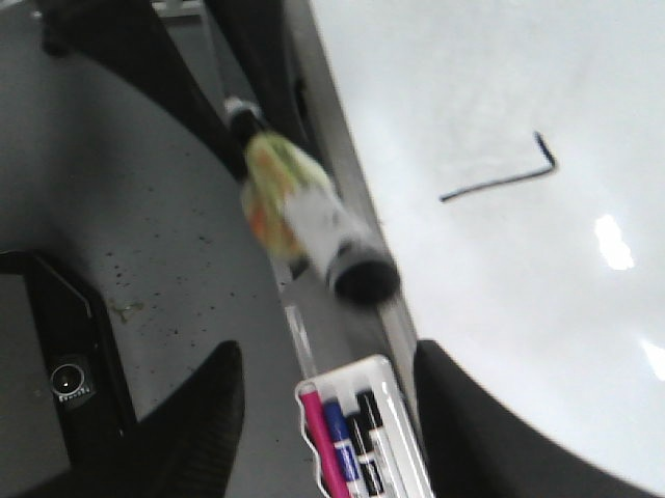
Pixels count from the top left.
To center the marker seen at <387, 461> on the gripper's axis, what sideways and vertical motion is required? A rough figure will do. 0.04 m to the right, 0.25 m down
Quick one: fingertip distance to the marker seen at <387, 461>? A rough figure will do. approximately 0.34 m
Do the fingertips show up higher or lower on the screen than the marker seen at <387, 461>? higher
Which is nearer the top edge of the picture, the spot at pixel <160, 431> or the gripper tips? the gripper tips
